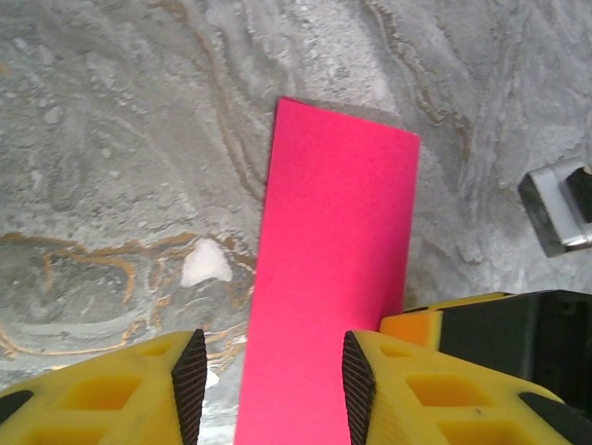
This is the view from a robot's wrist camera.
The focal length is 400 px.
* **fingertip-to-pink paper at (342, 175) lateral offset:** Right 0.032 meters.
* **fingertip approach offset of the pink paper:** 0.110 meters.
